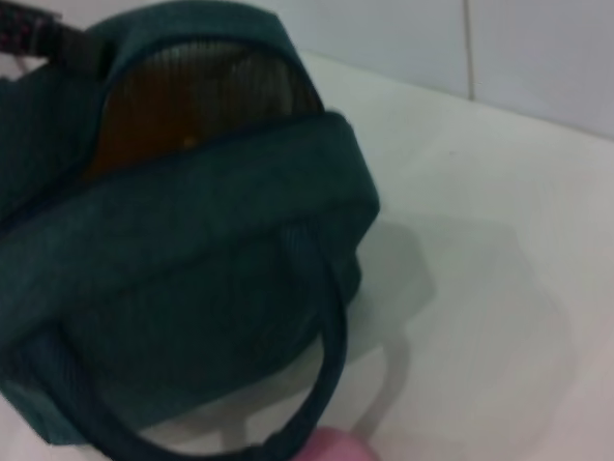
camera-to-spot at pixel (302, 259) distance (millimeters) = 294
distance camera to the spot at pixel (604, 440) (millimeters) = 337
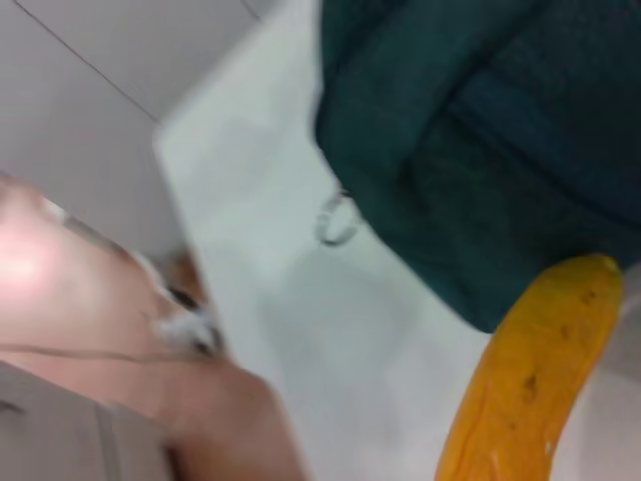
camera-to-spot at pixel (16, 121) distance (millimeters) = 1484
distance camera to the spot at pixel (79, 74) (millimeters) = 1445
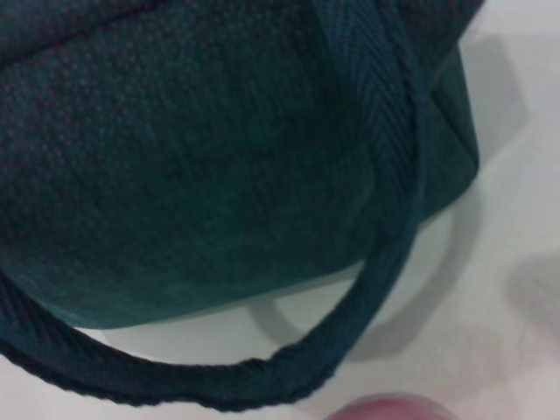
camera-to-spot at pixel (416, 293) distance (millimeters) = 263
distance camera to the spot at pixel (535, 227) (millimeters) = 261
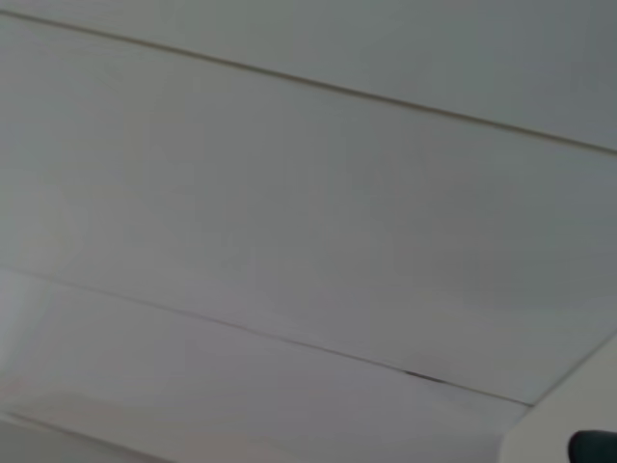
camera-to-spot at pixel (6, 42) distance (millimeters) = 426
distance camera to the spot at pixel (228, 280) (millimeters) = 589
